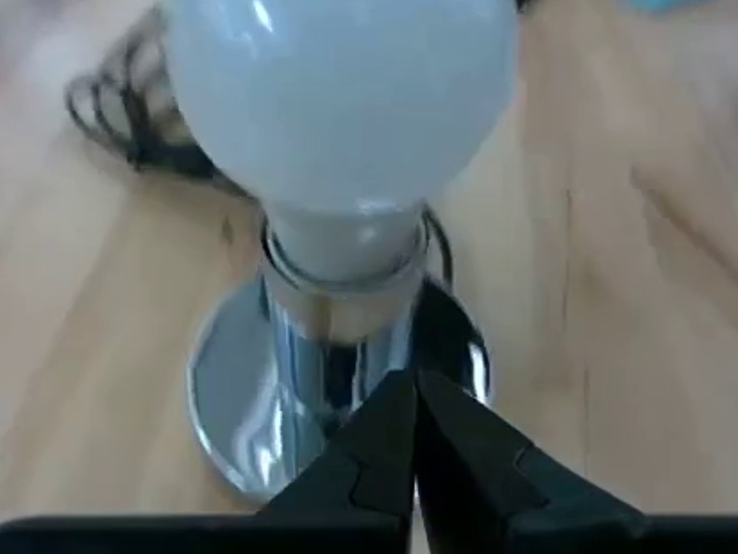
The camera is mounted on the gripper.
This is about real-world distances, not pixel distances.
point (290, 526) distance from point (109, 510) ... 0.160 m
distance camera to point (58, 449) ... 0.177 m
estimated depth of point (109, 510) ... 0.166 m
